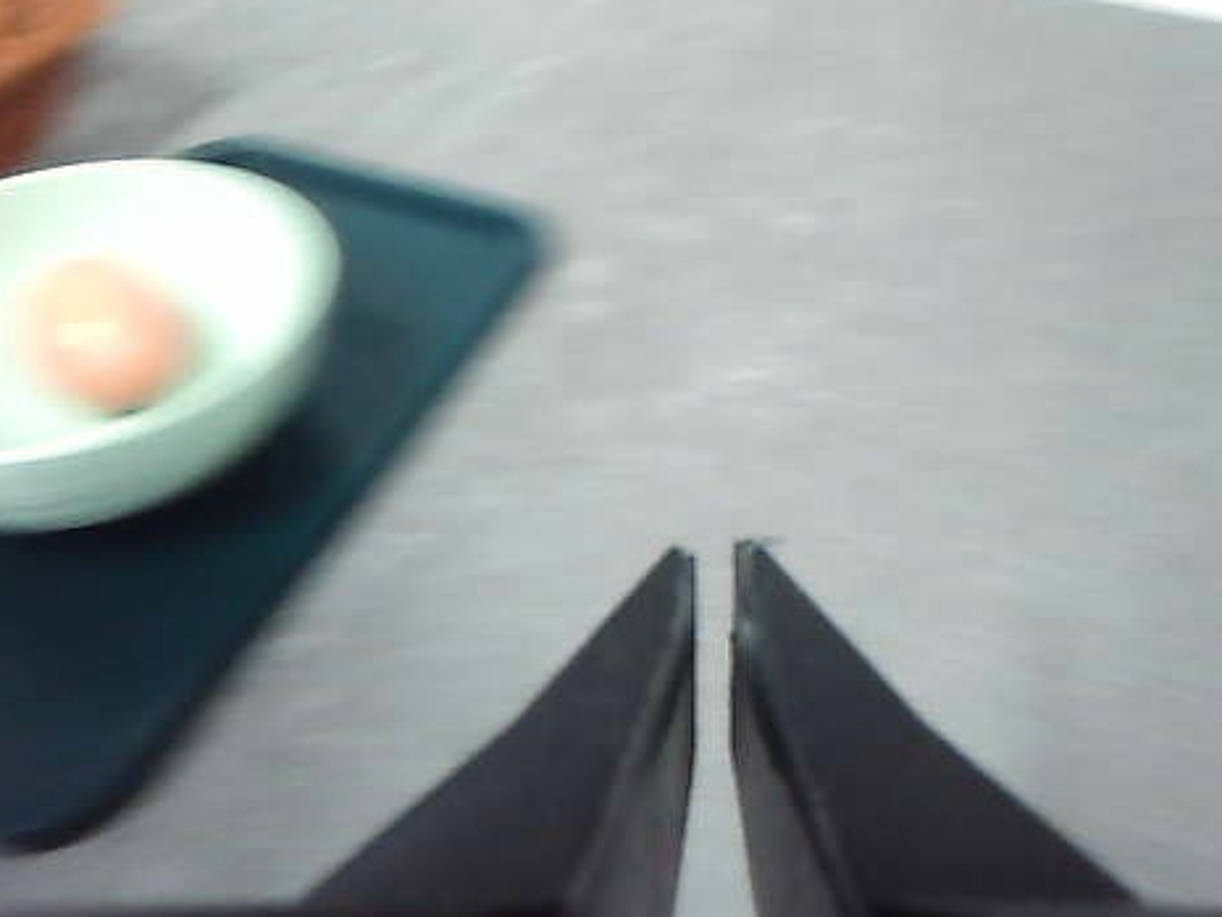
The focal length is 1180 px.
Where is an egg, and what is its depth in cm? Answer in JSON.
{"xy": [106, 340], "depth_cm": 35.2}
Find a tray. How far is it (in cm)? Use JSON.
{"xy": [32, 668], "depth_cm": 30.5}
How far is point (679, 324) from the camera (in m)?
0.436
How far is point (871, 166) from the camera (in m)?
0.531
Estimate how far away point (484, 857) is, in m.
0.070
